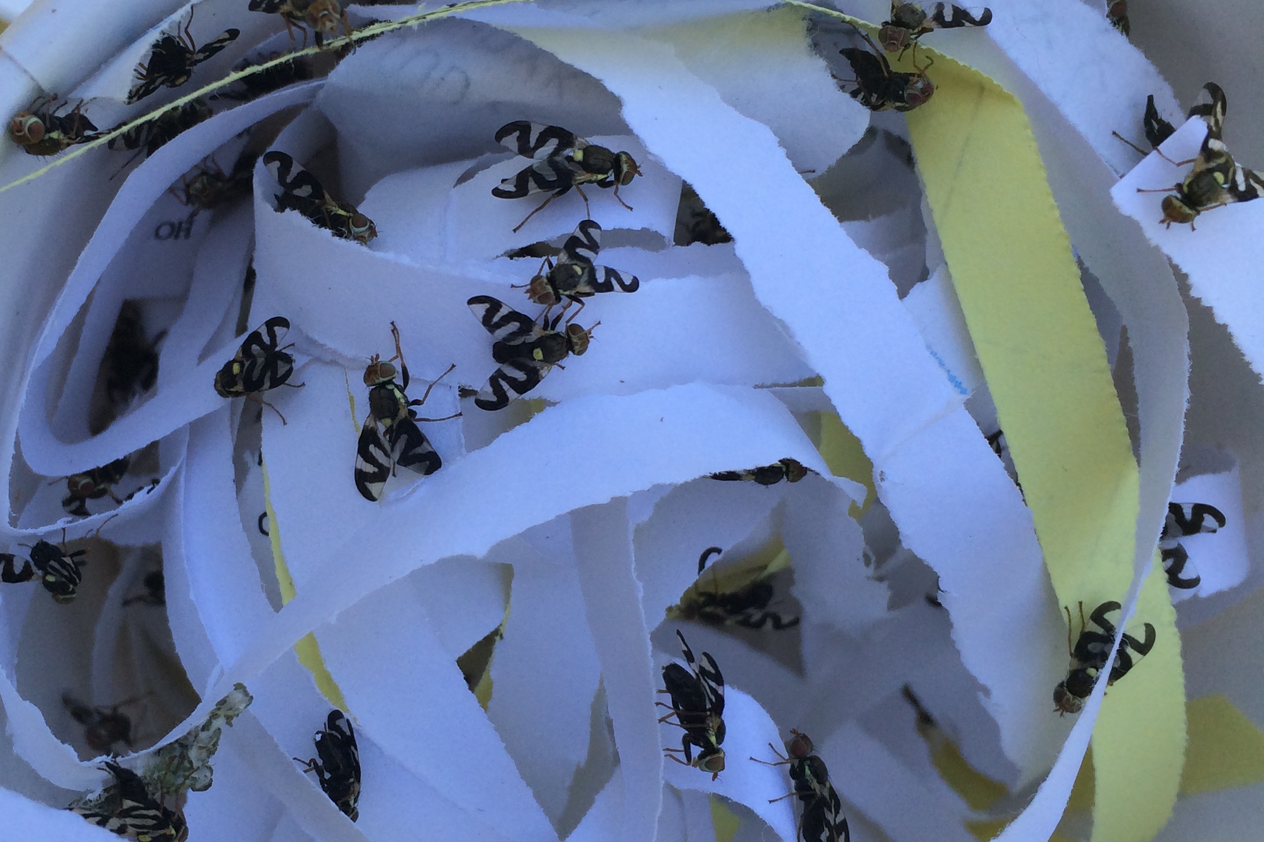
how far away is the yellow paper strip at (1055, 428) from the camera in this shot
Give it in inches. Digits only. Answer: 5.5
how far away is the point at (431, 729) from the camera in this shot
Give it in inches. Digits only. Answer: 5.5
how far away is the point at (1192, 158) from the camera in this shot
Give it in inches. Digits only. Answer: 5.1
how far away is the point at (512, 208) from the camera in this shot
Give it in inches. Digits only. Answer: 5.5
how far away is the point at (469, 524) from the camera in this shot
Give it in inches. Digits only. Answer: 5.1
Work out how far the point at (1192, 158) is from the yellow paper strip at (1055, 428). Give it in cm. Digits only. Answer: 1.9
